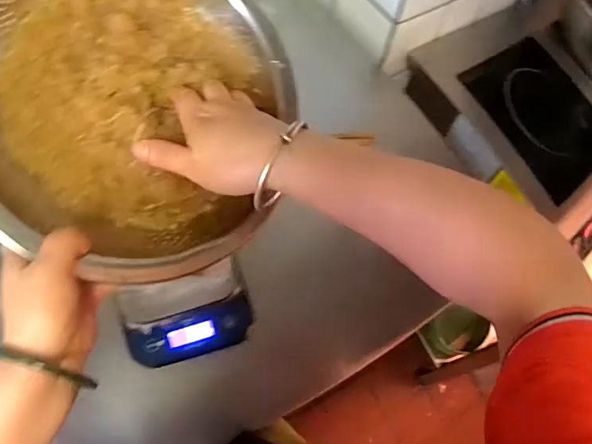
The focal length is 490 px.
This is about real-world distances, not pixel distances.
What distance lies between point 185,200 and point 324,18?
0.61m

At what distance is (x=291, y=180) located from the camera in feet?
1.00

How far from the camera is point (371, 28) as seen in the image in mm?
793

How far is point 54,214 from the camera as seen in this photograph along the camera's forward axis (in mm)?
340

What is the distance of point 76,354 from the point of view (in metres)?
0.26

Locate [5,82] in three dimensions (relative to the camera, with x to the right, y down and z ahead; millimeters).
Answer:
(-225, -111, 321)

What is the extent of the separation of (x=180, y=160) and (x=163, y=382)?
0.34m

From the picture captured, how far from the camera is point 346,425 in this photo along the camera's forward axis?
4.640 feet

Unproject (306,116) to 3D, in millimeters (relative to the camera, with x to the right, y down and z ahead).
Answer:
(23, -188, 870)

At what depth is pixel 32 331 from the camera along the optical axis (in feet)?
0.79

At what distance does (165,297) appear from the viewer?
0.56 m

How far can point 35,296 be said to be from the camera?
0.25 meters

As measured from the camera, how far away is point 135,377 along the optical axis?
21.31 inches

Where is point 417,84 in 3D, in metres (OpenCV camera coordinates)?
(0.249, -0.252, 0.901)
